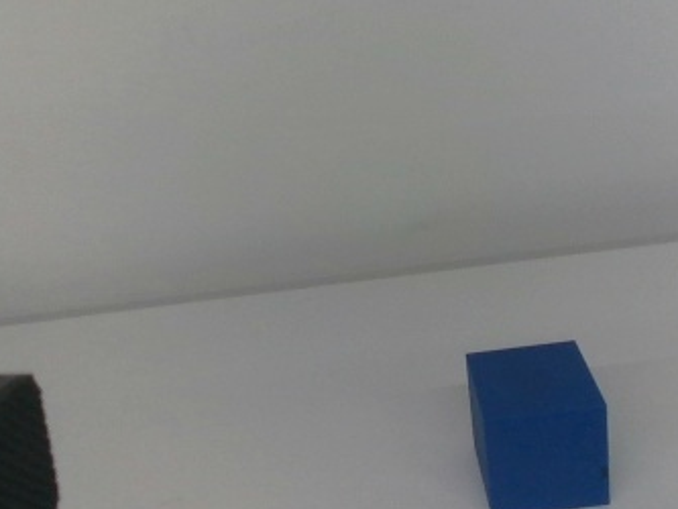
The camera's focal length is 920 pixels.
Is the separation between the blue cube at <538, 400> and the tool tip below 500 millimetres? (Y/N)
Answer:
Y
